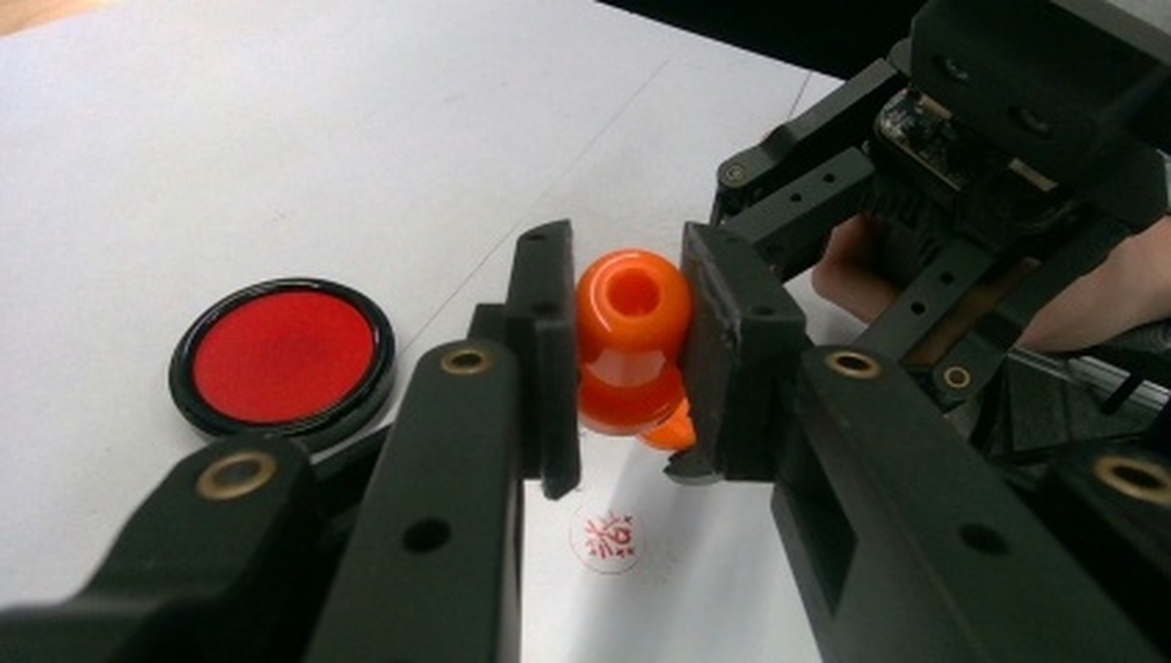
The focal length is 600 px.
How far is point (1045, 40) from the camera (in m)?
0.114
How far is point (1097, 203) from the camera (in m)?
0.135
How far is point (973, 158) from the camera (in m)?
0.141
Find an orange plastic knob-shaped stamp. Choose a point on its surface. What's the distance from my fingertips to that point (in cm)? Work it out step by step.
Where the fingertips would meet: at (612, 305), depth ≈ 10.8 cm
Orange plastic knob-shaped stamp: at (631, 285), depth ≈ 9.9 cm
Forward = object depth - fingertip depth = 9.9 - 10.8 = -0.9 cm
Right of the fingertips ≈ 0.3 cm
Down from the fingertips ≈ -0.3 cm
Distance = sqrt(forward^2 + right^2 + down^2) = sqrt((-0.9)^2 + 0.3^2 + (-0.3)^2) = 1.0 cm
